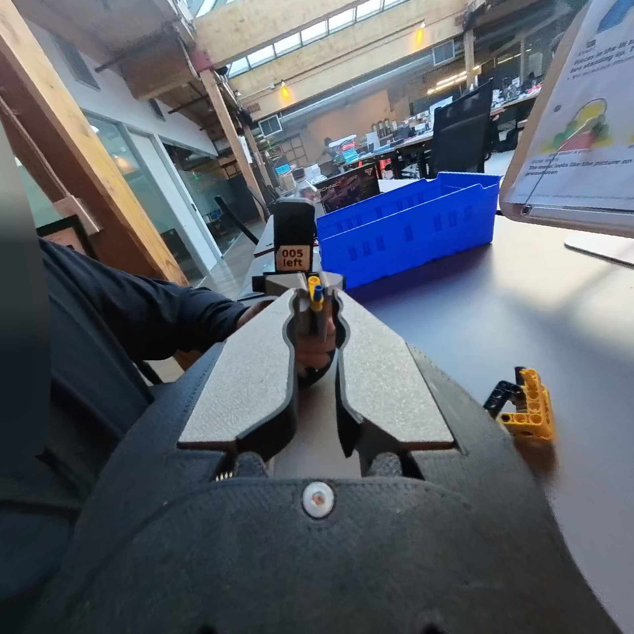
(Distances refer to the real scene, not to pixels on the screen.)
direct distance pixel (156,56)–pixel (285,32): 1.93 metres
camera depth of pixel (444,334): 0.30 metres
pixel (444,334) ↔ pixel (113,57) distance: 5.83 metres
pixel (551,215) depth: 0.29 metres
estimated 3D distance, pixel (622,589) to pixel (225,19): 5.98 metres
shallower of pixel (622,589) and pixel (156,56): pixel (622,589)
